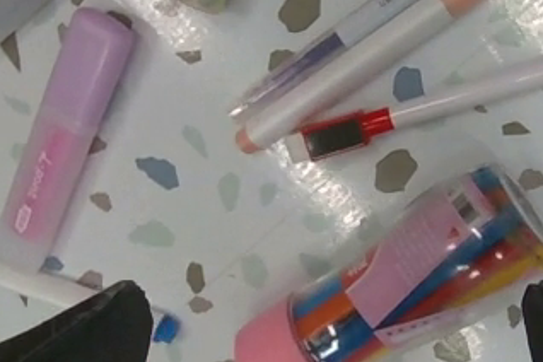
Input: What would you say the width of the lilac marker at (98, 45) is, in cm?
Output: 2.2
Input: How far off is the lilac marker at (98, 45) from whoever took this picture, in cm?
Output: 24.8
